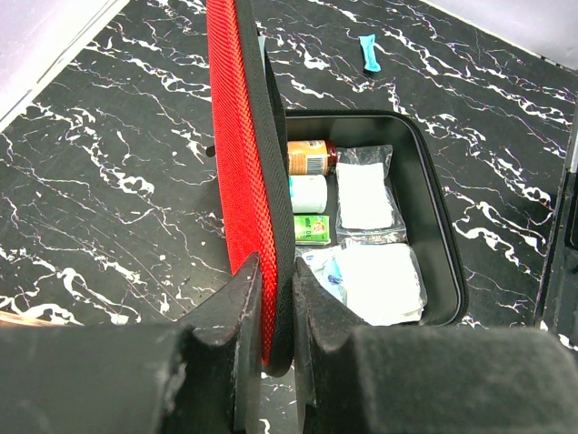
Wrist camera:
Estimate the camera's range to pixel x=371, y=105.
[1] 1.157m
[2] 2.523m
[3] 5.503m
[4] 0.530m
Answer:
4
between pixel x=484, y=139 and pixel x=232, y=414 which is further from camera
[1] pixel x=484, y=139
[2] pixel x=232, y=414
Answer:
1
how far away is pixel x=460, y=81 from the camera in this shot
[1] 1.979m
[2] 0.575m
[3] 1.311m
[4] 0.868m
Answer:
2
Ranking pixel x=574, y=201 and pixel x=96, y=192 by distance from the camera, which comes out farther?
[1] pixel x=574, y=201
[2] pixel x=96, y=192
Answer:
1
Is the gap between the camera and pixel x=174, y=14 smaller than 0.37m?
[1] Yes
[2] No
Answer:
2
